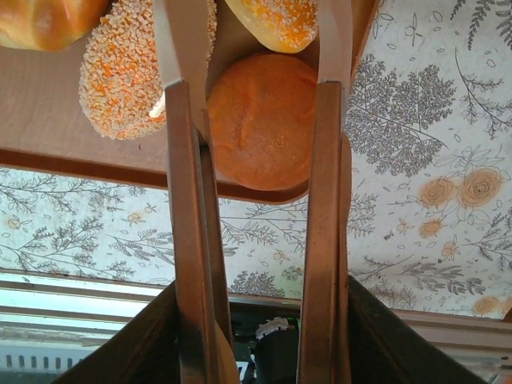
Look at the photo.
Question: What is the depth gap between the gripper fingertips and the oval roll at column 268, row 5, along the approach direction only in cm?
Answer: approx. 12.1 centimeters

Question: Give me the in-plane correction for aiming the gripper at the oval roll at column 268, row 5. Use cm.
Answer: right by 0.4 centimeters, then up by 7.5 centimeters

